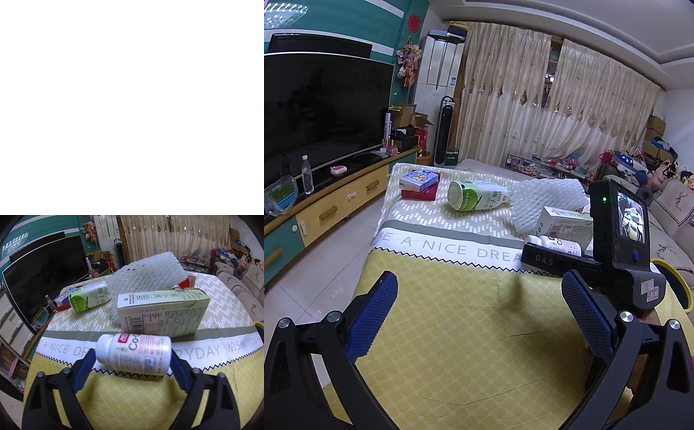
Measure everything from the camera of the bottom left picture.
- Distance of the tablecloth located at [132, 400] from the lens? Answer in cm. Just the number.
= 9.8
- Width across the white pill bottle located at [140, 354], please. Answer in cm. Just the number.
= 4.4
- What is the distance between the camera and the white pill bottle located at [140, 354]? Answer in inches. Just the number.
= 3.8
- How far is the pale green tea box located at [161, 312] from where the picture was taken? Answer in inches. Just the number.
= 4.4
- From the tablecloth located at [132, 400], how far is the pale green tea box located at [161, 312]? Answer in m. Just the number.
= 0.112
